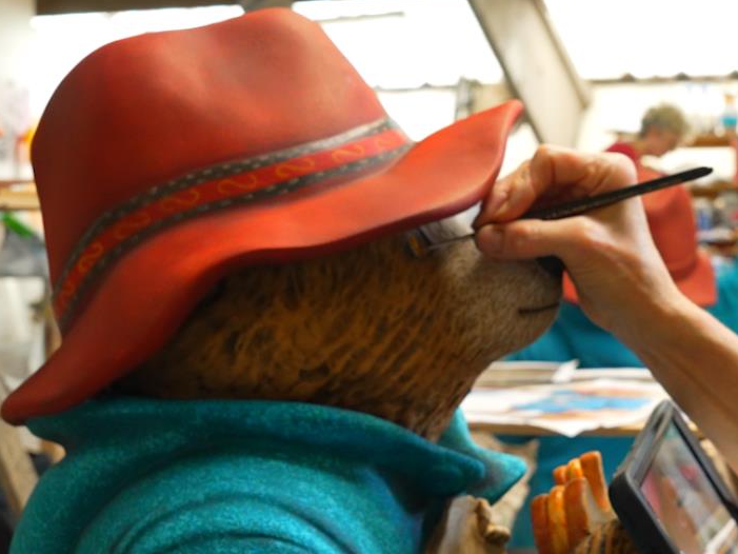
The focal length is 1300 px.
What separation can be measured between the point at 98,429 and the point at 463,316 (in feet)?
1.11

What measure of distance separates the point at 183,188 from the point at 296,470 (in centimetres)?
27

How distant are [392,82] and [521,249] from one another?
808cm

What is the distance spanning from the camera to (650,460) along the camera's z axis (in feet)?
3.80

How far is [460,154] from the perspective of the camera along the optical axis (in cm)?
121

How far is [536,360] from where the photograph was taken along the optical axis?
3.92m

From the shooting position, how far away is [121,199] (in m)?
1.19

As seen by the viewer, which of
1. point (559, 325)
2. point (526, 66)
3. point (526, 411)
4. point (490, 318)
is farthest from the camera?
point (526, 66)

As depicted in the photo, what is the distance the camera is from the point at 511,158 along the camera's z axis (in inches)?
303

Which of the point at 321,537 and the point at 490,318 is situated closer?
the point at 321,537

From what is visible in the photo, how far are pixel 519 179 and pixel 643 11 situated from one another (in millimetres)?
7771

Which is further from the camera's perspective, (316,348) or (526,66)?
(526,66)

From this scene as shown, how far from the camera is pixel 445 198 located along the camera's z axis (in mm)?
1130

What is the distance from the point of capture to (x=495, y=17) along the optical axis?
7.77 meters

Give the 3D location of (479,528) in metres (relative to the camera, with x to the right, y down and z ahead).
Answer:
(0.11, 0.25, 1.31)

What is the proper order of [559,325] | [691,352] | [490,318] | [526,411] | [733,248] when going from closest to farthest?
[490,318] < [691,352] < [526,411] < [559,325] < [733,248]

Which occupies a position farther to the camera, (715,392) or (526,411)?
(526,411)

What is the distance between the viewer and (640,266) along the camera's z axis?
4.68ft

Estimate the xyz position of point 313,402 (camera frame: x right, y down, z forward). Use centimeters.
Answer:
(-5, 11, 117)

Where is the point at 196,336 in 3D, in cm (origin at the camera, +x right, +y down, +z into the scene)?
(-15, 5, 116)

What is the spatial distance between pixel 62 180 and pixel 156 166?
0.37 ft

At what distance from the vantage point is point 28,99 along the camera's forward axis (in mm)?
7154

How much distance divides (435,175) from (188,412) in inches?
11.7
